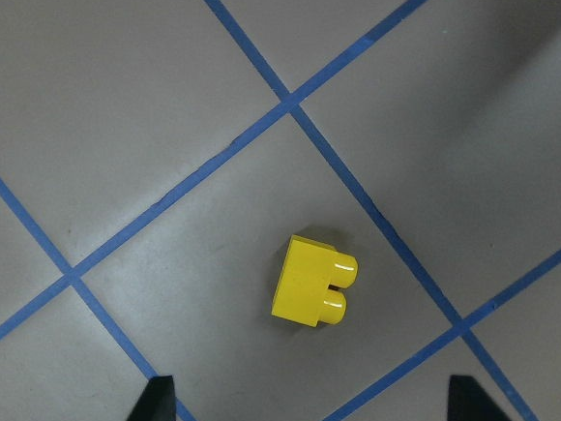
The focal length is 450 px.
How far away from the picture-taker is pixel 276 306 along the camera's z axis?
1.158 ft

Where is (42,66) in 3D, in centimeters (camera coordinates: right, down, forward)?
(-19.7, -11.9, 37.2)

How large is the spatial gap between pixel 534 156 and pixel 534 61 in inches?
2.97

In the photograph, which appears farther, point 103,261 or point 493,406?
point 103,261

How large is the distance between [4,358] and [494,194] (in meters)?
0.447

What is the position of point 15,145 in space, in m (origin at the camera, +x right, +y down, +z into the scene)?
(-0.223, -0.055, 0.378)

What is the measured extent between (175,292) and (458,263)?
0.242m

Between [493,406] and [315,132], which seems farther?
[315,132]

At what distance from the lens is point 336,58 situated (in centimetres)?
36.5

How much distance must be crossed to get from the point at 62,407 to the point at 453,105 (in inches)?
16.79

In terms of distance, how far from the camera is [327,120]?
370 mm

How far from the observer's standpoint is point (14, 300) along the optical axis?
39.0cm

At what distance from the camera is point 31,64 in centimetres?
37.2

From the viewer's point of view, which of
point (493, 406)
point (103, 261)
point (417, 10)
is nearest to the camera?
point (493, 406)

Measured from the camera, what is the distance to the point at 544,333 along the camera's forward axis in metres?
0.380

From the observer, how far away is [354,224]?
37.7cm

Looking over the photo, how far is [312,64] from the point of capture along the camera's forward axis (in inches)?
14.40

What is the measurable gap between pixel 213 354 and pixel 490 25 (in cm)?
35.6

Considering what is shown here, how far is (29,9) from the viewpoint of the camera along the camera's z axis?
14.51 inches

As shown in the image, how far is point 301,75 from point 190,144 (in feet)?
0.352

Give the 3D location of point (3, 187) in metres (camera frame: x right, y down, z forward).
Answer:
(-0.236, -0.020, 0.382)

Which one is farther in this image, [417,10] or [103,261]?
[103,261]

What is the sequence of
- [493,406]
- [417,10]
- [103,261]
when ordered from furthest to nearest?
[103,261] > [417,10] > [493,406]
